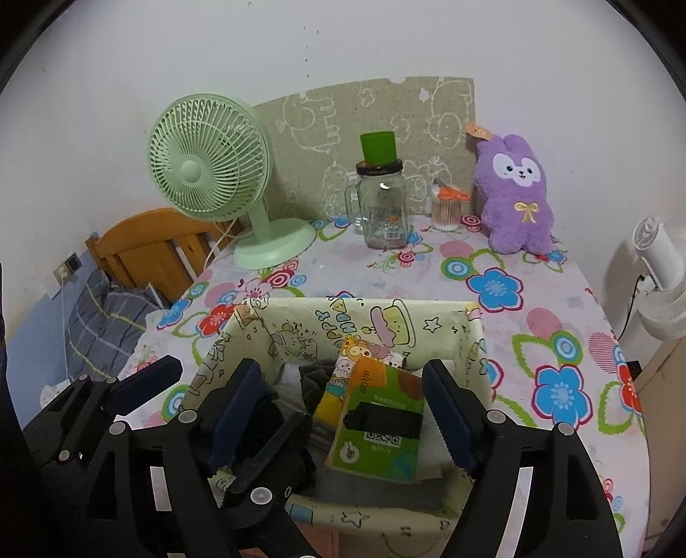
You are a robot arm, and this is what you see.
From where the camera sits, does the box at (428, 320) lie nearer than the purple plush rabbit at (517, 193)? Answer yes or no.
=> Yes
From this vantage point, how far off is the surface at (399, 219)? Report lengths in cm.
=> Close to 38.3 centimeters.
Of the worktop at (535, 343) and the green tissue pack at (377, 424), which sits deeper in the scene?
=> Farther: the worktop
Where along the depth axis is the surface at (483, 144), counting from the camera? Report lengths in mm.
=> It's roughly 354 millimeters from the lens.
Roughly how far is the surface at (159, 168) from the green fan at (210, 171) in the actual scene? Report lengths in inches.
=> About 4.3 inches, straight-line.
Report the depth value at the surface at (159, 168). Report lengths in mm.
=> I'd estimate 305 millimeters.
